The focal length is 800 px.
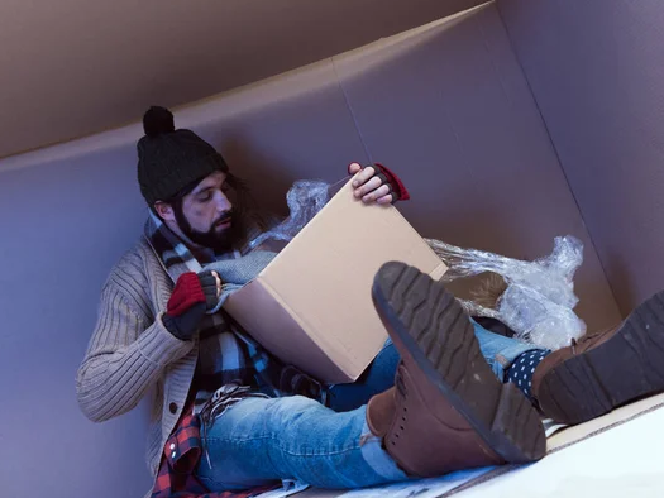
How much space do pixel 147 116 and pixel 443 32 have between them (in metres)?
0.68

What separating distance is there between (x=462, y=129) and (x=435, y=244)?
362mm

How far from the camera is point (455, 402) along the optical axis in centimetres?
77

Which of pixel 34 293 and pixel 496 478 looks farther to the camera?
pixel 34 293

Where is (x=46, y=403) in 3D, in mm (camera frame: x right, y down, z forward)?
(-586, 317, 1647)

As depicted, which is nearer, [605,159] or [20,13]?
[20,13]

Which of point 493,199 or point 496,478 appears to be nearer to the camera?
point 496,478

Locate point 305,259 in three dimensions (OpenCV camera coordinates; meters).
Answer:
(-0.04, 0.02, 1.20)

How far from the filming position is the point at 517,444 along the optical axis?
76 cm

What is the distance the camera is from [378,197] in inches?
50.7

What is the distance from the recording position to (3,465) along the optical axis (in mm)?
1613

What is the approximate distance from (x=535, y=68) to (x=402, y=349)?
1104mm

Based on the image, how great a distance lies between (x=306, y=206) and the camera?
1.54 metres

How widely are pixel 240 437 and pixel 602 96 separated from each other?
0.90 metres

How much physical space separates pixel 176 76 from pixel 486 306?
743mm

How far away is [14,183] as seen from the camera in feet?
5.47

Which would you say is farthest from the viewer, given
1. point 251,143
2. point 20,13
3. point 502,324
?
point 251,143

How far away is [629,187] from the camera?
1.49 meters

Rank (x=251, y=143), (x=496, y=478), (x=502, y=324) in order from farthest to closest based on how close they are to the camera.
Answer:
(x=251, y=143) → (x=502, y=324) → (x=496, y=478)

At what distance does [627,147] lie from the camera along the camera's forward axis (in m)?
1.45

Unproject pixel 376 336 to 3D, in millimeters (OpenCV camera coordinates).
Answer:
(70, 138, 1254)

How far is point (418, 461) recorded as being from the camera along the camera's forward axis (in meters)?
0.85

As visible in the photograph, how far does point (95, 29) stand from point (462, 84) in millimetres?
821
